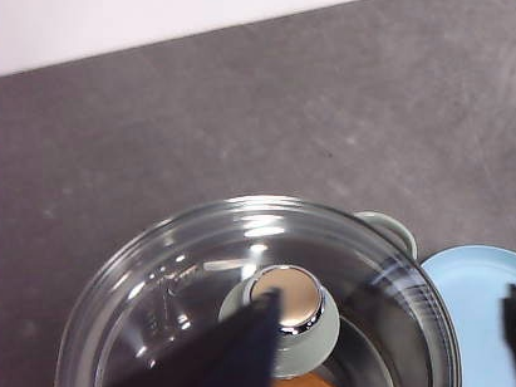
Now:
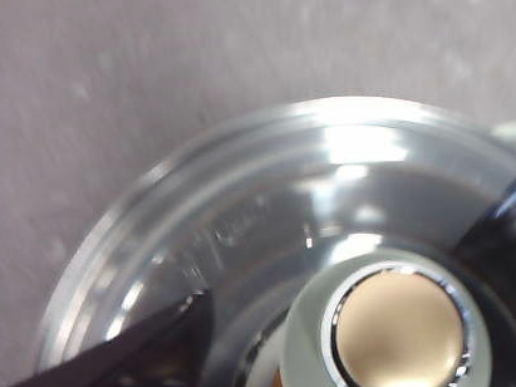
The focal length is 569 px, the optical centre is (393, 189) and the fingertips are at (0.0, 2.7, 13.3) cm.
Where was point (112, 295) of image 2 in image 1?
[107, 317]
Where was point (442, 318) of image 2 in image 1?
[309, 289]
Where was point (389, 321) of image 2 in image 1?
[280, 290]
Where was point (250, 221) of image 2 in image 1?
[191, 278]
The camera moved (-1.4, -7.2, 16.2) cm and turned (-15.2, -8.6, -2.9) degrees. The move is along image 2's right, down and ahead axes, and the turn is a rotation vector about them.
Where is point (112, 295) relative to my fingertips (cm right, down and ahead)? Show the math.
Match in image 1: (107, 317)
Lens distortion: small
With the camera's turn undone = (107, 317) rotated by (15.2, 8.6, 2.9) degrees = (210, 149)
Parallax in y = 149 - 295 = -146 px
Pixels from centre = 149 - 189 = -40 px
Depth = (focal length * move down - pixels from centre * move ahead) / parallax = (569 * (-7.2) - (-40) * 16.2) / (-146) = (-4096.8 - (-648)) / (-146) = -3448.8 / (-146) = 23.6 cm
Right of the camera = (x - centre x) * depth / focal length = (112 - 393) * 23.6 / 569 = -11.7 cm
Down from the camera = (y - centre y) * depth / focal length = (295 - 189) * 23.6 / 569 = 4.4 cm
From the fingertips = (right, down, depth) - fingertips = (-11.7, 4.4, 23.6) - (0.0, 2.7, 13.3) = (-11.7, 1.7, 10.3) cm
If I closed now, would that point be between the fingertips? no
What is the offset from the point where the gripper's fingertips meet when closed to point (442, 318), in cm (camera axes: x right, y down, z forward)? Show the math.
Match in image 1: (309, 289)
Lens distortion: small
With the camera's turn undone = (309, 289) rotated by (15.2, 8.6, 2.9) degrees = (395, 134)
Parallax in y = 134 - 318 = -184 px
Pixels from centre = 134 - 189 = -55 px
Depth = (focal length * move down - pixels from centre * move ahead) / parallax = (569 * (-7.2) - (-55) * 16.2) / (-184) = (-4096.8 - (-891)) / (-184) = -3205.8 / (-184) = 17.4 cm
Right of the camera = (x - centre x) * depth / focal length = (442 - 393) * 17.4 / 569 = 1.5 cm
Down from the camera = (y - centre y) * depth / focal length = (318 - 189) * 17.4 / 569 = 3.9 cm
From the fingertips = (right, down, depth) - fingertips = (1.5, 3.9, 17.4) - (0.0, 2.7, 13.3) = (1.5, 1.2, 4.1) cm
If I closed now, would that point be between the fingertips? no
